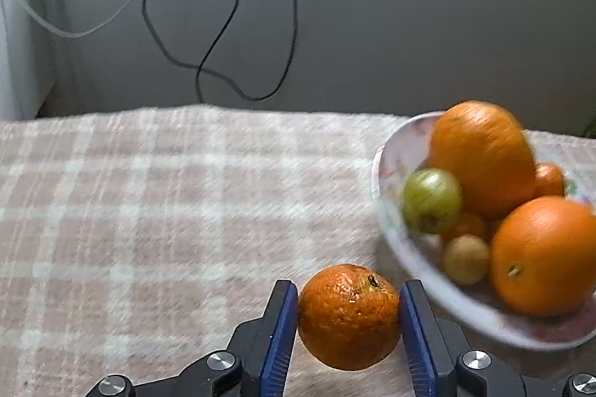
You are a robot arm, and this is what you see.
Is the green fruit near (431, 193) more than 0.59 inches wide, edge to edge?
1: Yes
2: No
=> 1
How far does the white flowered plate near (477, 307) lie from the point of view of this shot?
1: 12.9 inches
2: 6.6 inches
3: 3.4 inches
4: 1.7 inches
=> 2
